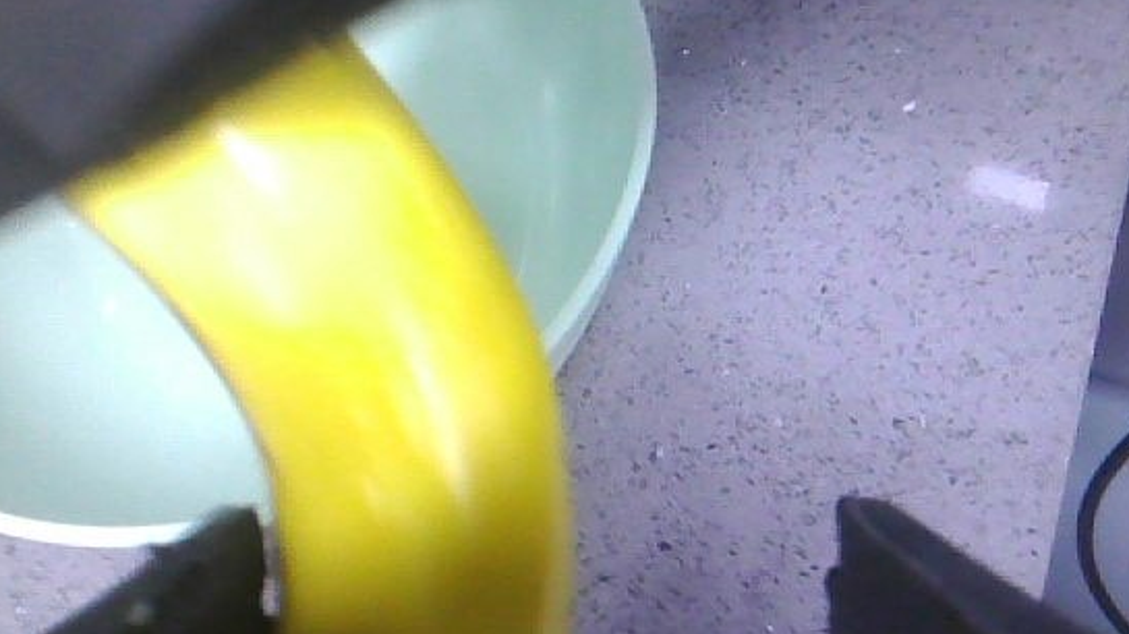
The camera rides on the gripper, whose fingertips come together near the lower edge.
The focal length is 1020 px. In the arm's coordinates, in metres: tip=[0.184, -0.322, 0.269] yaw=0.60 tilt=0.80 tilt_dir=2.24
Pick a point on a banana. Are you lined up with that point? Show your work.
Banana: pixel (400, 460)
Where the gripper would land if lowered vertically: (542, 626)
Gap right in the image ≈ -0.013 m
Gap up in the image ≈ 0.010 m
Image right, in the arm's axes = (cos(yaw), sin(yaw)) = (cos(0.60), sin(0.60)) = (0.825, 0.565)
Image up, in the arm's axes = (-sin(yaw), cos(yaw)) = (-0.565, 0.825)
Move = gap right · image right + gap up · image up = -0.013 · (0.825, 0.565) + 0.010 · (-0.565, 0.825) = (-0.016, 0.001) m
New position = tip + move = (0.184, -0.322) + (-0.016, 0.001) = (0.168, -0.321) m
Length of the move = √((-0.016)² + 0.001²) = 0.016 m
Lined up (within 0.02 m)? 0.016 < 0.02, so yes
